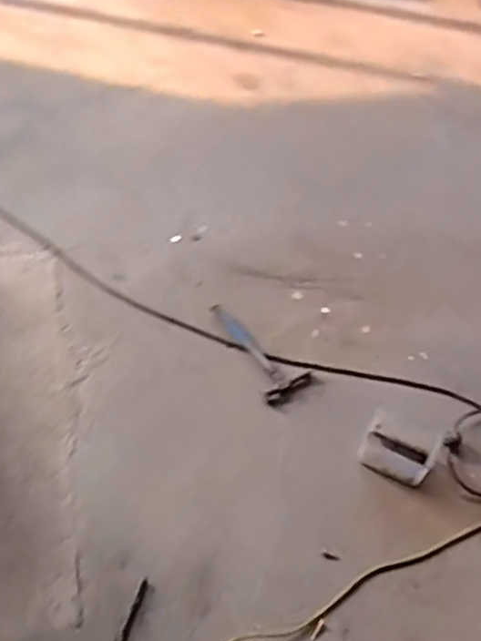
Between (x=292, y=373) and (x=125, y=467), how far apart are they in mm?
420

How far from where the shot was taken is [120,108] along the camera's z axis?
1.983 meters

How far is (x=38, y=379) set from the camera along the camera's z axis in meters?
1.587

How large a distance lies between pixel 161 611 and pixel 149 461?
0.998ft

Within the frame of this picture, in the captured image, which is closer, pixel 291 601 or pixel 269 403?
pixel 291 601

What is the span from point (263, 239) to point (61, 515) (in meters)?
0.867

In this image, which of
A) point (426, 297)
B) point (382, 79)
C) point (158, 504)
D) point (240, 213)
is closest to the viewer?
point (158, 504)

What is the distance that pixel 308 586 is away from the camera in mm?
1318

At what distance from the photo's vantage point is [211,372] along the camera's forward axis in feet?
5.236

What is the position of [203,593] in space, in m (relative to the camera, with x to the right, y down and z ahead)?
(-0.069, 0.511, 1.309)

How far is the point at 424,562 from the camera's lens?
4.441 feet

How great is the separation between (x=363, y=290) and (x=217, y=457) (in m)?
0.535

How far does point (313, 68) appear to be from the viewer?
2.270m

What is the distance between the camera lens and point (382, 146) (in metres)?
1.967

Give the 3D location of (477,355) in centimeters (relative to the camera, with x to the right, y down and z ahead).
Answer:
(56.1, 8.3, 166.2)

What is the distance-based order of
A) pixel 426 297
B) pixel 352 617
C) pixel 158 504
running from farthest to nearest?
pixel 426 297, pixel 158 504, pixel 352 617

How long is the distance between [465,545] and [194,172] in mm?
1102

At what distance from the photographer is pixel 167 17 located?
2425 millimetres

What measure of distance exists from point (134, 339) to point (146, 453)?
0.287 metres

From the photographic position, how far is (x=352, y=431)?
1504mm

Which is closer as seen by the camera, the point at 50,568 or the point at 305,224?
the point at 50,568

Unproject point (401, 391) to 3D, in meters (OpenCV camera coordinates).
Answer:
(0.353, 0.155, 1.544)

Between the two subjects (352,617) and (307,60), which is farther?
(307,60)
